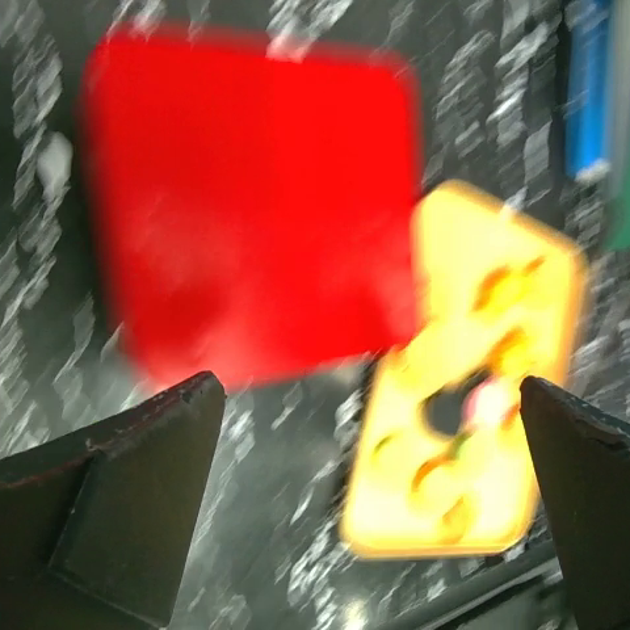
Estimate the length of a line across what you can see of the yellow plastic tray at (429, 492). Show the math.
Real span ~ 32.3 cm
Edges: (427, 555), (509, 213)
Apparent span = sqrt((509 - 427)**2 + (555 - 213)**2) = 352 px
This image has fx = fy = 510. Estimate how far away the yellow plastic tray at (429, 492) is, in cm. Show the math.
Depth = focal length * real span / apparent span = 510 * 32.3 / 352 = 46.8 cm
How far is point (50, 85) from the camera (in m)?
0.279
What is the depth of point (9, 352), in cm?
27.7
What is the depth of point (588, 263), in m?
0.563
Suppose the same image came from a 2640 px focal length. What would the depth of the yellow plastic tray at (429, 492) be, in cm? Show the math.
Depth = focal length * real span / apparent span = 2640 * 32.3 / 352 = 242.2 cm
